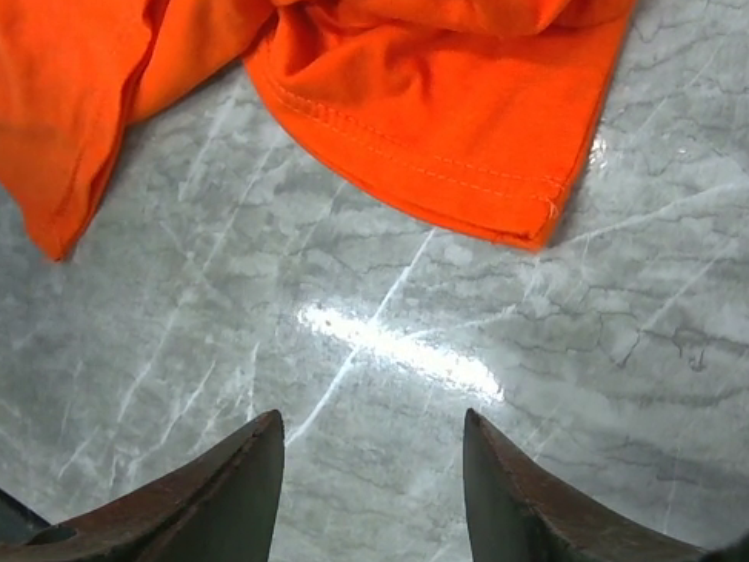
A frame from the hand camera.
How far off is the orange cloth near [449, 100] from the hand's fingertips? Use centimeters.
Answer:
11.3 cm
